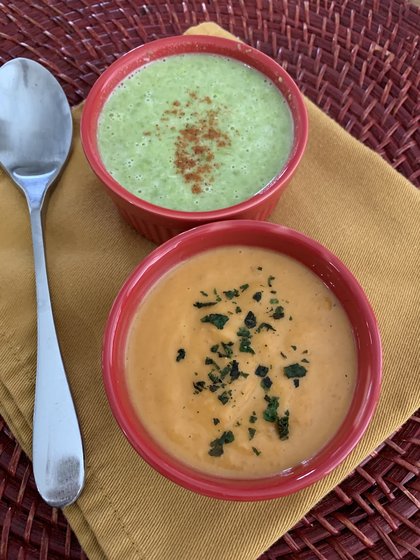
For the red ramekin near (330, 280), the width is 9.8 centimetres.
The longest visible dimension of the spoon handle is 11.0 centimetres.
